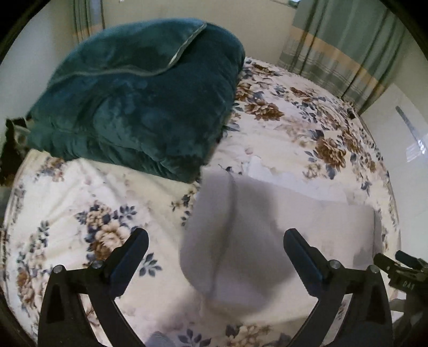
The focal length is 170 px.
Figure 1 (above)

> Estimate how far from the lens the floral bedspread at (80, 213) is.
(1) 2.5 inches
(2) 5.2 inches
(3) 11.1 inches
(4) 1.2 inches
3
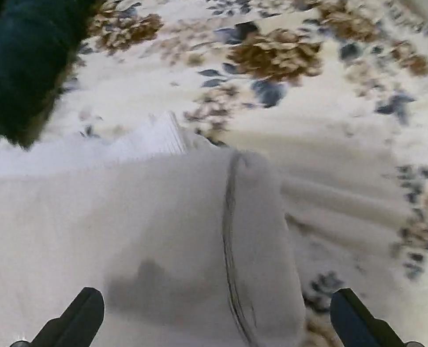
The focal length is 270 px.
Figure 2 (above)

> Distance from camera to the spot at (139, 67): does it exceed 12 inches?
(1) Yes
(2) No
1
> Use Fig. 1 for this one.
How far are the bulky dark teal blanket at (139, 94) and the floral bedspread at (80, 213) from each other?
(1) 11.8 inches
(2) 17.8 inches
1
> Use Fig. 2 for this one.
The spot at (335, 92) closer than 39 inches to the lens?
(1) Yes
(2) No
1
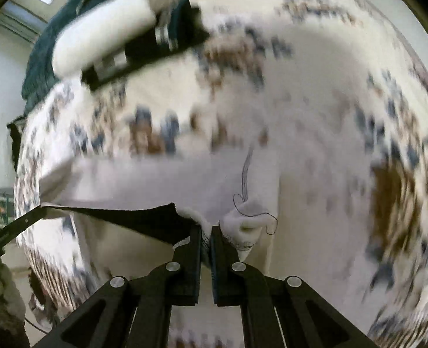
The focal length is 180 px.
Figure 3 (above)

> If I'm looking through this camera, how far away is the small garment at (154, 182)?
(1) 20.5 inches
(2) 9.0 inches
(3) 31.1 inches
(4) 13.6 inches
2
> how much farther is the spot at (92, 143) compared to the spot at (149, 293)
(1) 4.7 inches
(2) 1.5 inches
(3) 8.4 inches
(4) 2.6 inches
3
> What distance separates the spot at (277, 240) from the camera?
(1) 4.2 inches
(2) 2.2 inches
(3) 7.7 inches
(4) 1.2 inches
3
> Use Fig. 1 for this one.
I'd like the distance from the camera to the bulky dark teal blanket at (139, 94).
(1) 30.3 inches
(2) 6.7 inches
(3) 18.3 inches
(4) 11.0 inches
4
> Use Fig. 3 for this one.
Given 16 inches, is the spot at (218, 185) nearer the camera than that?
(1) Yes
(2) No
1
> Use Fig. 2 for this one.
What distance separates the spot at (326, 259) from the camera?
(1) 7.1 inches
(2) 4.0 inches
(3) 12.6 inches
3
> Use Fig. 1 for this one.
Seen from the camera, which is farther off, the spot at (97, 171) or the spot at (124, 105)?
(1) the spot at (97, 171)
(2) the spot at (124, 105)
1
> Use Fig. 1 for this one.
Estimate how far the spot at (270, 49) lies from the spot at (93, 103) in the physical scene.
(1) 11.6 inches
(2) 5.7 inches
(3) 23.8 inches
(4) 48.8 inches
4
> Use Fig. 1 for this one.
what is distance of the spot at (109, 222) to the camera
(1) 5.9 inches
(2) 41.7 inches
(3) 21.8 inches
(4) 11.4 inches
4
